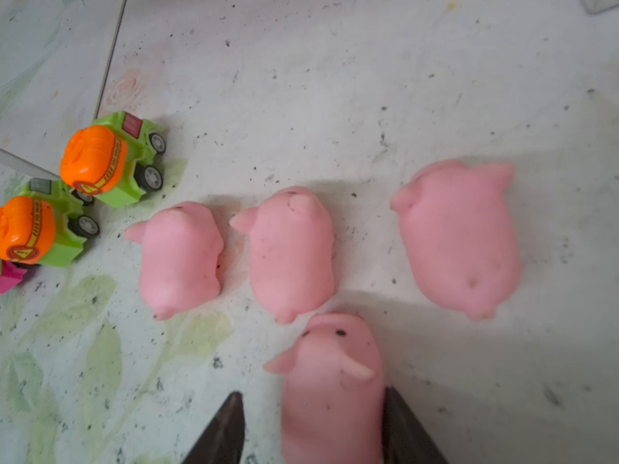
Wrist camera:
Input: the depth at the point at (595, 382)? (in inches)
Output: around 3.2 in
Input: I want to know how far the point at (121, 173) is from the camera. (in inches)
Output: around 6.0 in
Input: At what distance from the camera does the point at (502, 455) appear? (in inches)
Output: around 3.3 in
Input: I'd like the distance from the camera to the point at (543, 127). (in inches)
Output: around 4.2 in
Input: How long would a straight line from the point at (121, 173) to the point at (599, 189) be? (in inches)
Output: around 7.6 in
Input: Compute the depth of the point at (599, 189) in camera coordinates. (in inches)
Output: around 3.8 in
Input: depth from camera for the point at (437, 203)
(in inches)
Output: around 3.4 in
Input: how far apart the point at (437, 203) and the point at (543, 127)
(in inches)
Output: around 2.2 in
